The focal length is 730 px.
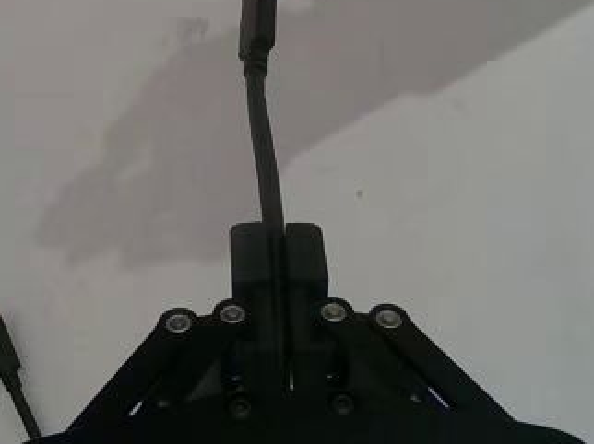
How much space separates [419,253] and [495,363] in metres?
0.041

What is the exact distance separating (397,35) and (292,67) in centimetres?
4.3

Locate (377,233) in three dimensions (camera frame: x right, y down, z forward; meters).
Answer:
(0.027, 0.003, 0.250)

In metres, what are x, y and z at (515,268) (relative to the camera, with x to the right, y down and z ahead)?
(0.067, 0.014, 0.232)

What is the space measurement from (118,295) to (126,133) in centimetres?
7.0

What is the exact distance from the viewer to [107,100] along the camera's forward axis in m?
0.311

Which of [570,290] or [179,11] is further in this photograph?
[179,11]

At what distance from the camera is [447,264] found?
239 mm

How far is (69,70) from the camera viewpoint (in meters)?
0.325

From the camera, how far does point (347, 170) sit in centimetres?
26.2

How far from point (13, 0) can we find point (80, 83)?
0.078m

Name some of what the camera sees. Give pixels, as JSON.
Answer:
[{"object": "cable", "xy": [262, 126]}]

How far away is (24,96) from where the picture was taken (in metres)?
0.328

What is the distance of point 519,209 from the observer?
23.9cm

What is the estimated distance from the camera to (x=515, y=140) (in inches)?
9.74

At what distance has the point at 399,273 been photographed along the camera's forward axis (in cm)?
24.2
